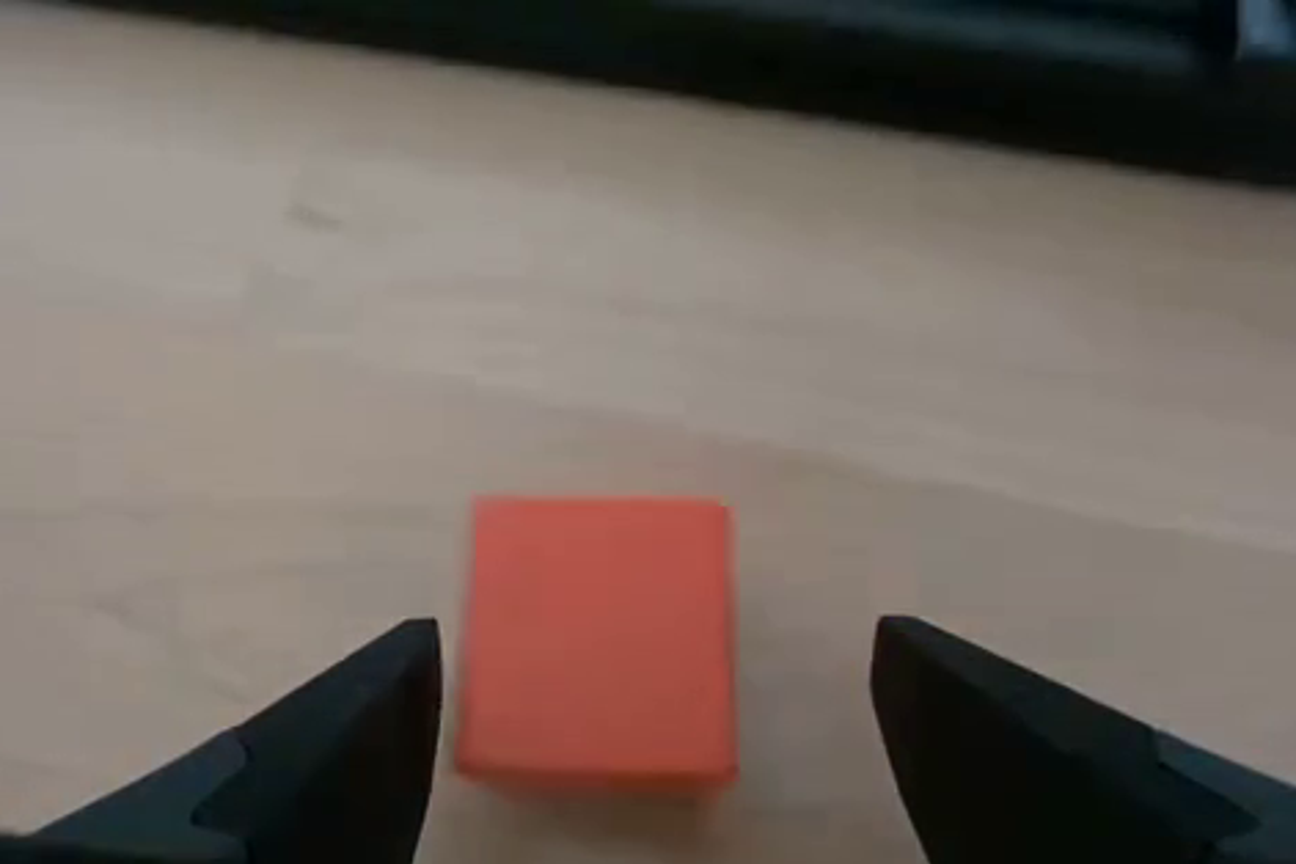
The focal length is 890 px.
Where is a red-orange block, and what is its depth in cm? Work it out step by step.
Position in the image: (598, 692)
Edges: (597, 499), (597, 785)
Size in pixels = 785 - 499 = 286 px
True size ≈ 3.1 cm
Distance from the camera = focal length × true size / size in pixels = 890 × 3.1 / 286 = 9.6 cm
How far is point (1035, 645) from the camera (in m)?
0.118
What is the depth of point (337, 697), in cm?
8.1
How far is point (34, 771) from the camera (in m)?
0.120
